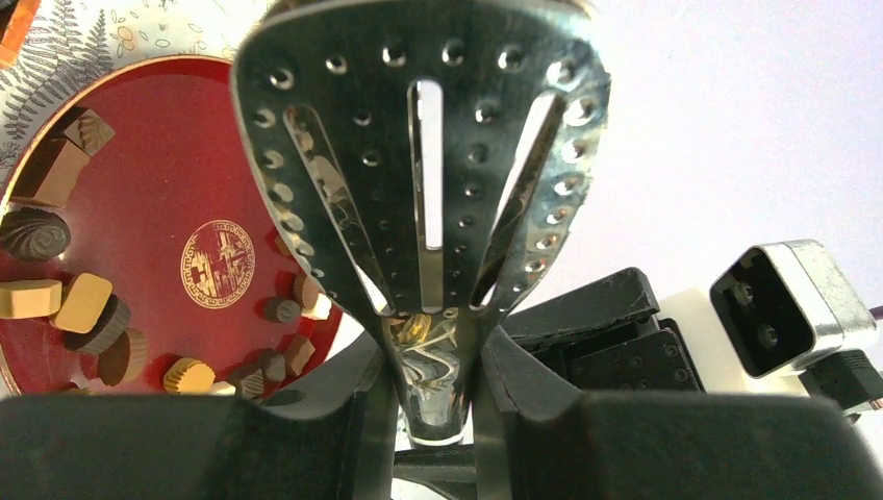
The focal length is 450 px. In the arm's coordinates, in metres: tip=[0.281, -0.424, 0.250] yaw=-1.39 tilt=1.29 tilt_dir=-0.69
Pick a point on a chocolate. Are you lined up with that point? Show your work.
Chocolate: at (34, 231)
Going straight down, the gripper lands at: (30, 258)
Gap right in the image ≈ 0.003 m
Gap up in the image ≈ 0.014 m
Image right, in the arm's axes = (cos(yaw), sin(yaw)) = (cos(-1.39), sin(-1.39)) = (0.180, -0.984)
Image up, in the arm's axes = (-sin(yaw), cos(yaw)) = (0.984, 0.180)
Move = gap right * image right + gap up * image up = 0.003 * (0.180, -0.984) + 0.014 * (0.984, 0.180) = (0.014, 0.000) m
Goal = tip + move = (0.281, -0.424) + (0.014, 0.000) = (0.295, -0.424) m
Distance to move = sqrt(0.014^2 + 0.000^2) = 0.014 m
Lined up (within 0.02 m)? 0.014 < 0.02, so yes
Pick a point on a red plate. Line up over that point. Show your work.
Red plate: at (167, 218)
Going straight down, the gripper lands at: (30, 258)
Gap right in the image ≈ 0.085 m
Gap up in the image ≈ 0.011 m
Image right, in the arm's axes = (cos(yaw), sin(yaw)) = (cos(-1.39), sin(-1.39)) = (0.180, -0.984)
Image up, in the arm's axes = (-sin(yaw), cos(yaw)) = (0.984, 0.180)
Move = gap right * image right + gap up * image up = 0.085 * (0.180, -0.984) + 0.011 * (0.984, 0.180) = (0.026, -0.082) m
Goal = tip + move = (0.281, -0.424) + (0.026, -0.082) = (0.307, -0.506) m
Distance to move = sqrt(0.026^2 + (-0.082)^2) = 0.086 m
Already lined up (within 0.02 m)? 0.086 >= 0.02, so no
